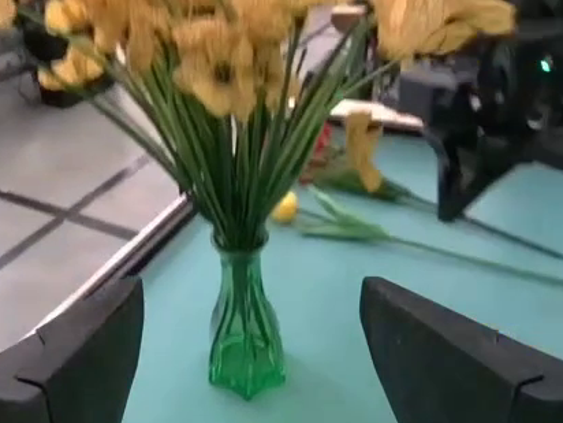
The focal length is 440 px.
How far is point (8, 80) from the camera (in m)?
3.790
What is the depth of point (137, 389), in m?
0.336
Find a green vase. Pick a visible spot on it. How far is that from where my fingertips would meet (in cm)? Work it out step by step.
Where the fingertips would meet: at (258, 300), depth ≈ 11.0 cm
Green vase: at (246, 360), depth ≈ 31.5 cm
Forward = object depth - fingertip depth = 31.5 - 11.0 = 20.5 cm
Right of the fingertips ≈ 1.0 cm
Down from the fingertips ≈ 7.9 cm
Straight-line distance = √(forward² + right² + down²) = √(20.5² + 1.0² + 7.9²) = 22.0 cm
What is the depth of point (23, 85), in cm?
375.4
